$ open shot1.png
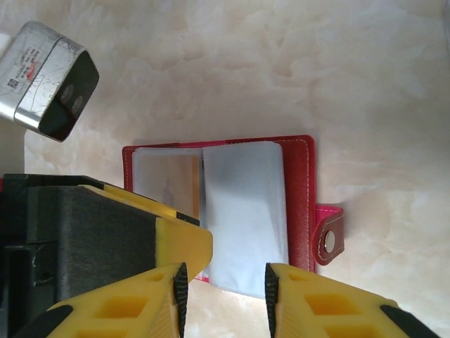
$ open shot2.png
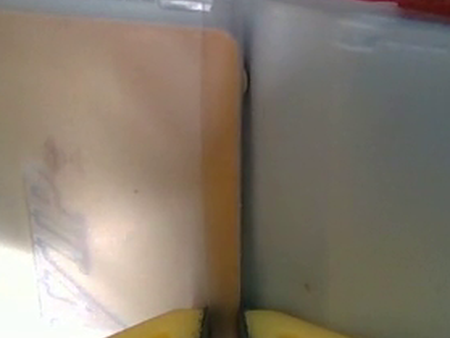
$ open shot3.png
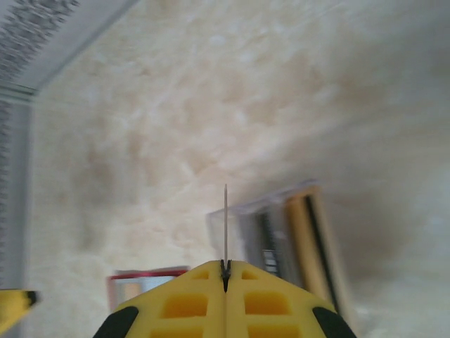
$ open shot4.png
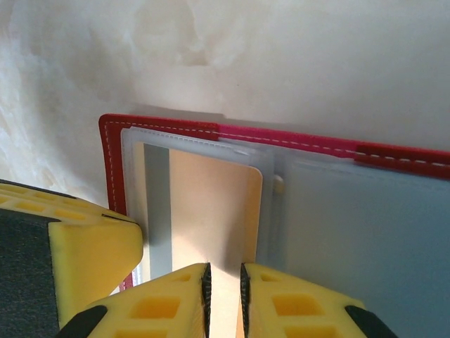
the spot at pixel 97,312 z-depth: 0.062 meters
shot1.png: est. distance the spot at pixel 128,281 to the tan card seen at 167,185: 0.138 meters
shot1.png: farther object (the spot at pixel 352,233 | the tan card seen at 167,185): the tan card seen at 167,185
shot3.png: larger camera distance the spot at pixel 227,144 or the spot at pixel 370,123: the spot at pixel 227,144
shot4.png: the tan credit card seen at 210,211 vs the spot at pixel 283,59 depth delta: 0.023 meters
